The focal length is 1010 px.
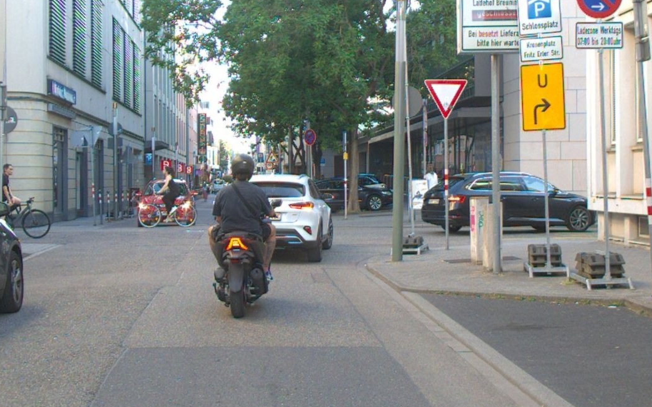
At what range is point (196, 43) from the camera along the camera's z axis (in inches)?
1447

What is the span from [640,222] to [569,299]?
7359 millimetres

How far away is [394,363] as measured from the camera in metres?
8.50

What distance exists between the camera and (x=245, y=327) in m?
10.2

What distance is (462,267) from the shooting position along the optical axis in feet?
52.1

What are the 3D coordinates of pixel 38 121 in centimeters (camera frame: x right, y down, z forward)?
(-970, -263, 3373)

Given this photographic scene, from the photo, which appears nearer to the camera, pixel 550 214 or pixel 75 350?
pixel 75 350

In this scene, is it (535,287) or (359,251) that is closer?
(535,287)

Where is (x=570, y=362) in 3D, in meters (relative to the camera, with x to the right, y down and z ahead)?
(2.01, 1.24, 8.37)

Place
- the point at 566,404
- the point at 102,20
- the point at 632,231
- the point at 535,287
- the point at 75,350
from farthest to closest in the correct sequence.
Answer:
the point at 102,20 → the point at 632,231 → the point at 535,287 → the point at 75,350 → the point at 566,404

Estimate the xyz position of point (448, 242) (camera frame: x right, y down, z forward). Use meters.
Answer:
(2.68, 0.82, 22.30)

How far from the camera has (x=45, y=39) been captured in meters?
34.2

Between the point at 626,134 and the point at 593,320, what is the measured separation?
8971 millimetres

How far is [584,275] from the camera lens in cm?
1292

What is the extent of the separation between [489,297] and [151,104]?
65.5 m

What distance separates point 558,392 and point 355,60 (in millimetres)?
31725

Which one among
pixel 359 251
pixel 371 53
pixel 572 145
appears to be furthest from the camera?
pixel 572 145

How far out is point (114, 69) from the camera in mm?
53284

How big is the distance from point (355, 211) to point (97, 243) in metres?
17.7

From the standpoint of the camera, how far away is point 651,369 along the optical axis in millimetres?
7952

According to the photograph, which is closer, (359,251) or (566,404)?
(566,404)

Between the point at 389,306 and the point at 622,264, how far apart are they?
5.08 metres

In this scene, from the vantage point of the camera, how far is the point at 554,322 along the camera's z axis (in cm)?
1047
